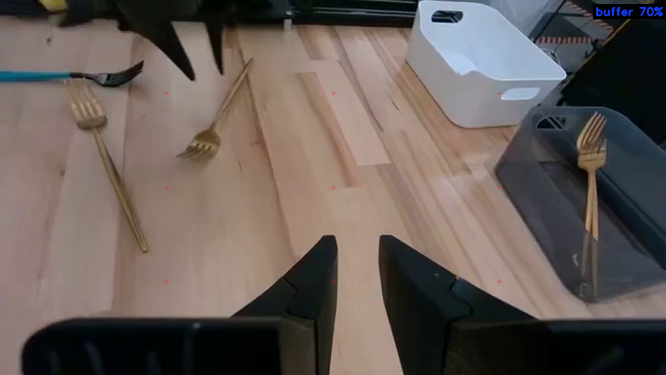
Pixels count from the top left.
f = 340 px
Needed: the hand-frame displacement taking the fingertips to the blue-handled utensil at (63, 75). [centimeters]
left: 30.8 cm, up: 4.3 cm, forward: 29.4 cm
